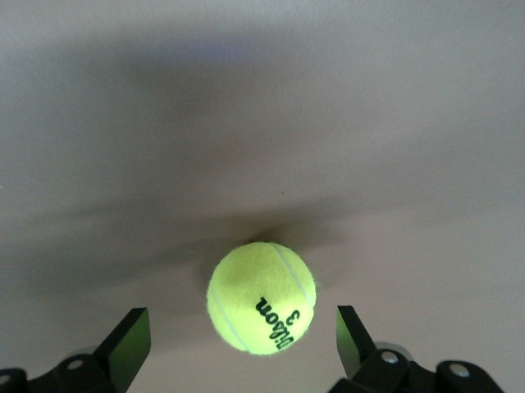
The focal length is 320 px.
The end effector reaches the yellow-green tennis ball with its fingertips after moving nine millimetres to the right, six millimetres up and fifteen millimetres forward.
